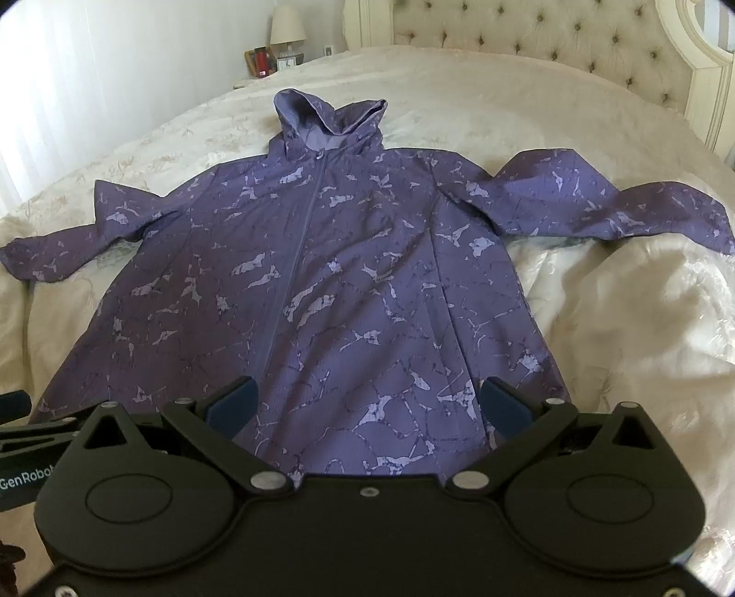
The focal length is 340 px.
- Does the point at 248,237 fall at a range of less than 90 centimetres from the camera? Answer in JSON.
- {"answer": true}
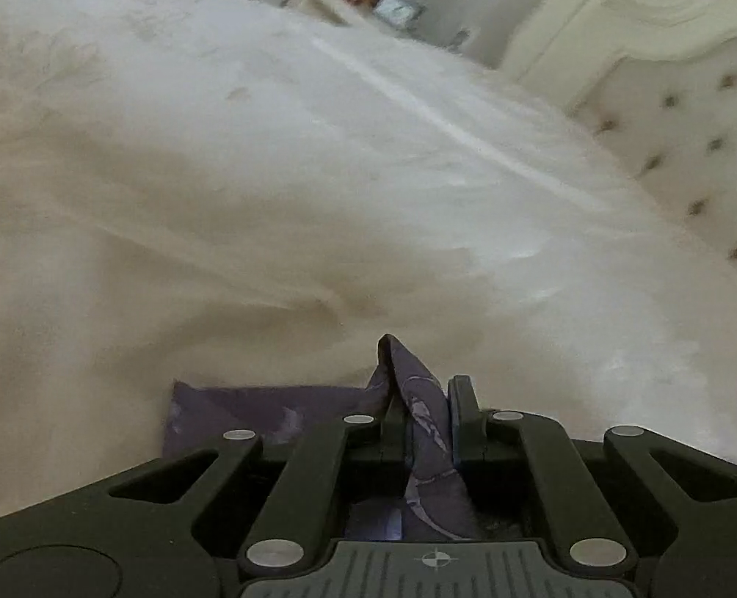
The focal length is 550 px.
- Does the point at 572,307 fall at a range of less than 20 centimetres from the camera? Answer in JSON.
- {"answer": false}
